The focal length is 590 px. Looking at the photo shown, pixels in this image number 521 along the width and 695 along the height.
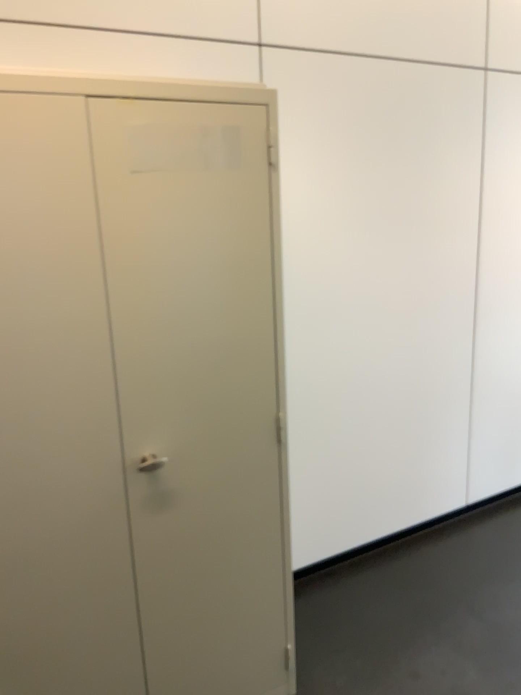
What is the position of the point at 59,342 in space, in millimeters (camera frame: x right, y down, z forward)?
(-474, 5, 1394)

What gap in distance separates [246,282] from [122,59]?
827 mm

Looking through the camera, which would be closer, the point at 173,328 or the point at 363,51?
the point at 173,328

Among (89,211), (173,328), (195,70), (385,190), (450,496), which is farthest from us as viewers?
(450,496)

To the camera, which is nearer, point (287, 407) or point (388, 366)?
point (287, 407)

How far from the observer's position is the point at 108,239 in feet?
4.60

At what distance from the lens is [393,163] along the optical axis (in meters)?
2.41

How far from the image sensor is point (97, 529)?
1524 millimetres

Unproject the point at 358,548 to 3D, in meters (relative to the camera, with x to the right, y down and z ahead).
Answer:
(0.46, 0.96, 2.71)

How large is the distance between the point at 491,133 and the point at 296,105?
104 centimetres

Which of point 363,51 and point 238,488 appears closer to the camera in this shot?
point 238,488

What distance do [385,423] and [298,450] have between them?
0.47 metres

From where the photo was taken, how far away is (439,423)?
2824 millimetres

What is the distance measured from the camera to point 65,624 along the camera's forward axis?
153cm

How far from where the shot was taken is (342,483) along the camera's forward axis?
2584 millimetres

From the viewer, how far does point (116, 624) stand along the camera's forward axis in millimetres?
1606

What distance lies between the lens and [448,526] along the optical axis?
291 cm

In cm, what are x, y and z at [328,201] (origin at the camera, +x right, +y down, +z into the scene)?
(27, -54, 228)

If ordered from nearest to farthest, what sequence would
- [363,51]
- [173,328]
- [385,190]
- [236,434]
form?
[173,328], [236,434], [363,51], [385,190]

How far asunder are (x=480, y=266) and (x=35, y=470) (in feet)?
7.13

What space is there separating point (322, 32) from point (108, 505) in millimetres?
1785

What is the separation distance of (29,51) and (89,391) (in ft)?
3.33

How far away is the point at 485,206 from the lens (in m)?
2.70
